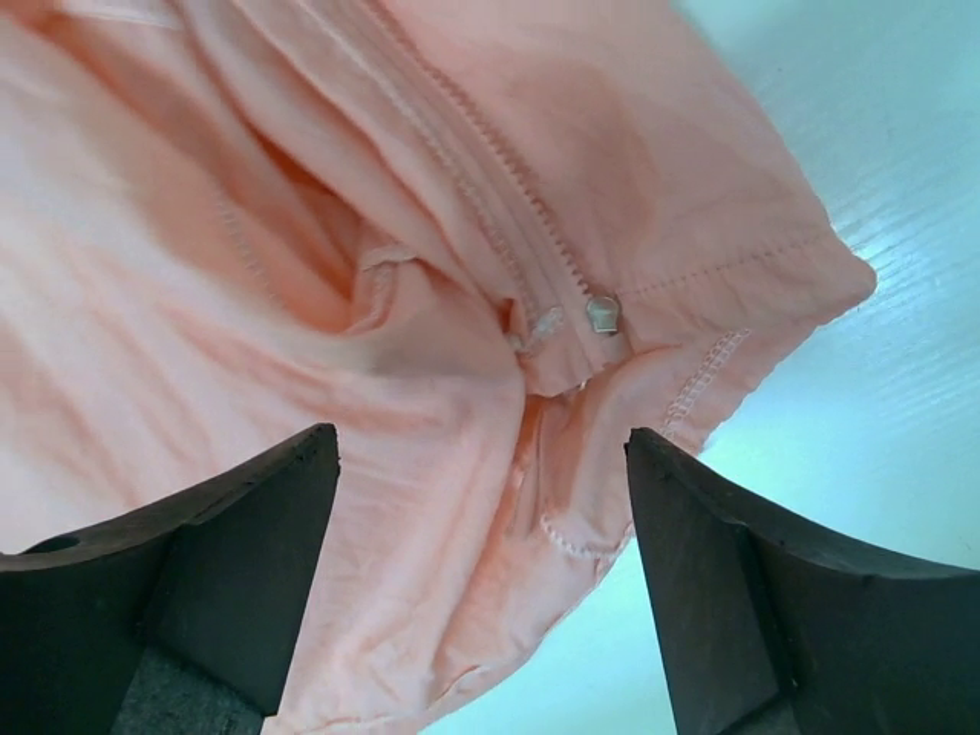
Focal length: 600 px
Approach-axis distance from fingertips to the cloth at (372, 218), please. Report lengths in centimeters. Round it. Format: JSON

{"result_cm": 6}

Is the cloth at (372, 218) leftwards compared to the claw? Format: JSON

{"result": true}

